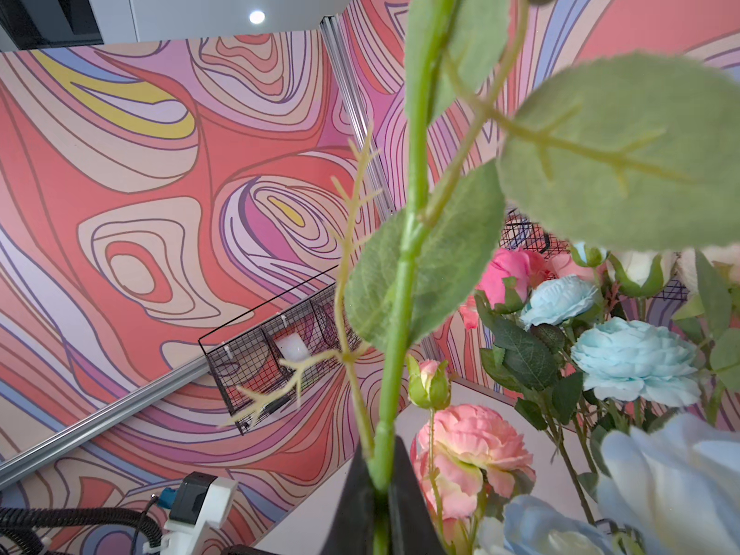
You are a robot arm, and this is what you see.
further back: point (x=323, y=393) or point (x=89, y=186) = Point (x=323, y=393)
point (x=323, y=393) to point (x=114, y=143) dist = 0.661 meters
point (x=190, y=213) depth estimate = 0.642 meters
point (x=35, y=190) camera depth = 0.524 meters
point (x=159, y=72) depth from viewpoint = 0.605 meters
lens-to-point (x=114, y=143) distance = 0.575 meters
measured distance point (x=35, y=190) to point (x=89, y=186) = 0.069 meters
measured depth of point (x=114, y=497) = 0.596 meters
